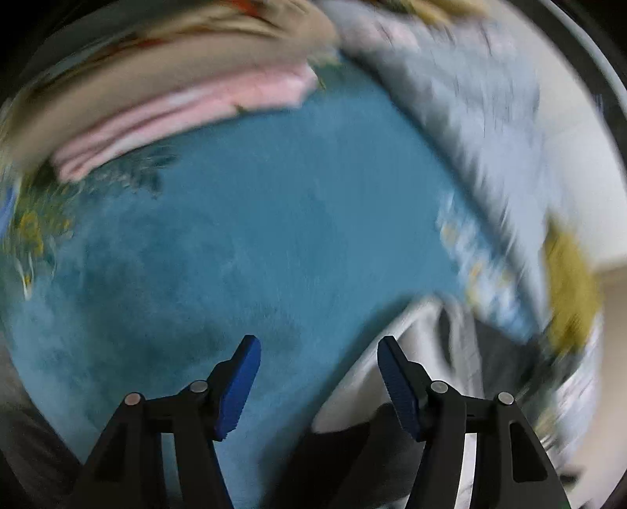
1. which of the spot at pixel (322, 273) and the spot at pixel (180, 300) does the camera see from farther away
The spot at pixel (322, 273) is the more distant one.
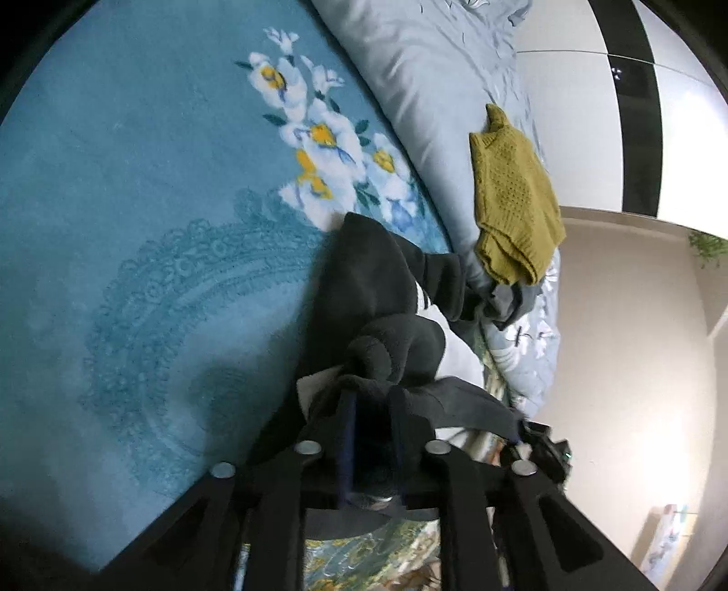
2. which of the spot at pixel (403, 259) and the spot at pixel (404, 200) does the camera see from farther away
The spot at pixel (404, 200) is the more distant one.
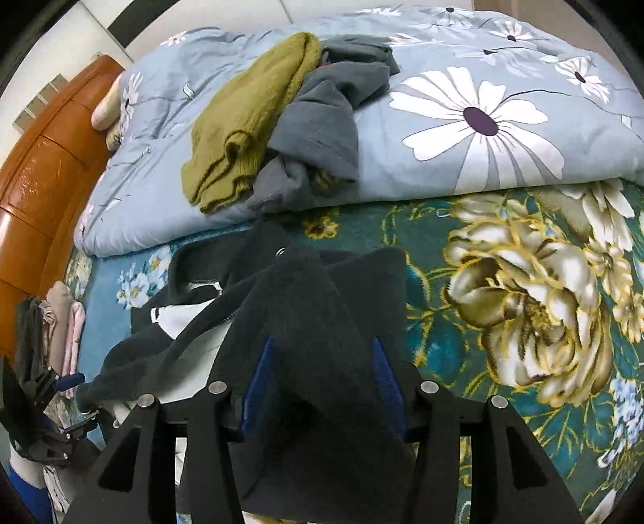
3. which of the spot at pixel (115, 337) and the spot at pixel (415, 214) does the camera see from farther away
The spot at pixel (115, 337) is the more distant one.
